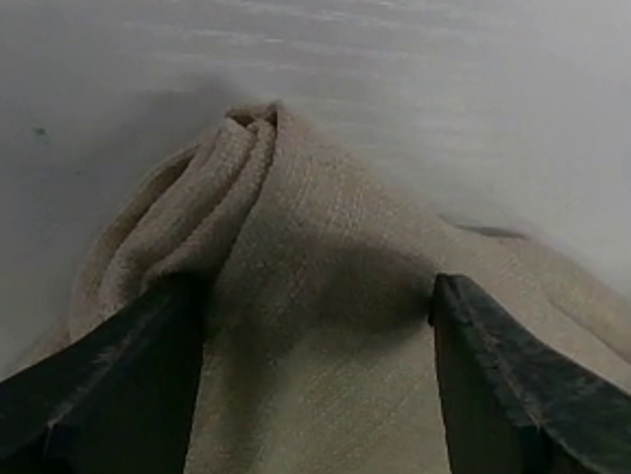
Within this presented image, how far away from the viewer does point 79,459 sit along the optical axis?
0.086 meters

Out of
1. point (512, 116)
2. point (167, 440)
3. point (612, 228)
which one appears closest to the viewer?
point (167, 440)

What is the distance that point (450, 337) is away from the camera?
0.123 metres

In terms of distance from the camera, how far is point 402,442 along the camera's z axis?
0.178 meters

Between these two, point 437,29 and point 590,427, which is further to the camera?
point 437,29

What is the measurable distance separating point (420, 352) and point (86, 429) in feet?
0.299

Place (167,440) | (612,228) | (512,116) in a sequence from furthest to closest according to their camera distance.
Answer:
(612,228), (512,116), (167,440)

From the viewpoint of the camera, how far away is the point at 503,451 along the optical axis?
0.086 meters

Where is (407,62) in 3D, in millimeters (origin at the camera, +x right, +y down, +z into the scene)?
(17, -32, 157)

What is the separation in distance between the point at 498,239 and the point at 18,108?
101 millimetres

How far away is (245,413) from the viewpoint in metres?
0.165

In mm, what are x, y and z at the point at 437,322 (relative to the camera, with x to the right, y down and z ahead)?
(21, 14, 143)

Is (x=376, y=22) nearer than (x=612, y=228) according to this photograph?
Yes

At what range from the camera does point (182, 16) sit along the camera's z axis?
0.448 feet

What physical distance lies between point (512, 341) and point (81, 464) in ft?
0.173

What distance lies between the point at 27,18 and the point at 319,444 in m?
0.097

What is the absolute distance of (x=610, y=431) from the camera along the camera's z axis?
0.079 metres

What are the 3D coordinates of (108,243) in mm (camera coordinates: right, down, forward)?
(-35, 1, 148)

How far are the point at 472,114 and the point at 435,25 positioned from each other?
2.2cm

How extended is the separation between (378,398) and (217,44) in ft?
0.249

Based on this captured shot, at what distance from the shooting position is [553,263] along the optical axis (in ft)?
0.629

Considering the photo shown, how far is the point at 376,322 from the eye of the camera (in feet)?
0.531

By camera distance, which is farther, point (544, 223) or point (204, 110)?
point (544, 223)
